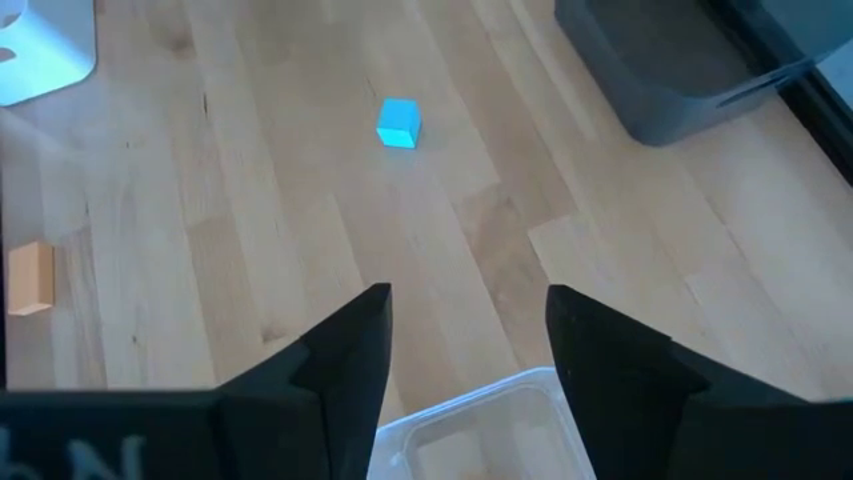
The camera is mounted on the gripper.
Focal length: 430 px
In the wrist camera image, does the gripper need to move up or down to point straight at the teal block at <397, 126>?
up
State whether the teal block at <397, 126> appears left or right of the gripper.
left
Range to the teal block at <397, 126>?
36.8 centimeters
